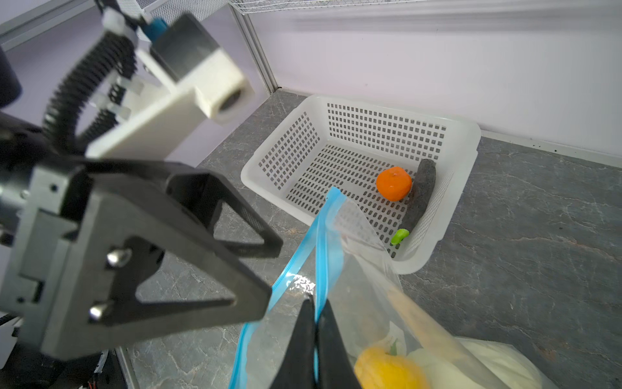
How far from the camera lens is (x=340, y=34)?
52.7 centimetres

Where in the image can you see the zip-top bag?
[363,303]

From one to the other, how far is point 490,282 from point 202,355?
452mm

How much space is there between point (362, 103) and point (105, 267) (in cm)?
43.5

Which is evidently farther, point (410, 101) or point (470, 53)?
point (410, 101)

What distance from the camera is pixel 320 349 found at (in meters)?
0.067

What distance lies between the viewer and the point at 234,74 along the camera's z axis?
4.64 inches

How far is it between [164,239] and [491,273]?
0.393 m

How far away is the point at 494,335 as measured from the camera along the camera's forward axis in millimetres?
273

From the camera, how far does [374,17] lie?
45.3cm

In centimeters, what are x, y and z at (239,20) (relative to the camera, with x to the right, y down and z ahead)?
(-23.0, -48.0, 67.3)

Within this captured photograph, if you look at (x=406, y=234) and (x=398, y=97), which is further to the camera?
(x=398, y=97)

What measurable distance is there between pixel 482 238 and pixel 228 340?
0.434 metres

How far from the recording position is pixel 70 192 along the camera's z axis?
85mm

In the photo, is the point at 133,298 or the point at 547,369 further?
the point at 547,369

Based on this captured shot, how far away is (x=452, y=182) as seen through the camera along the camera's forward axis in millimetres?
287

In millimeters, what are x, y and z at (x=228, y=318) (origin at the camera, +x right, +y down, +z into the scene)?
(-40, 57, 101)

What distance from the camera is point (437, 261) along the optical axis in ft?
1.101
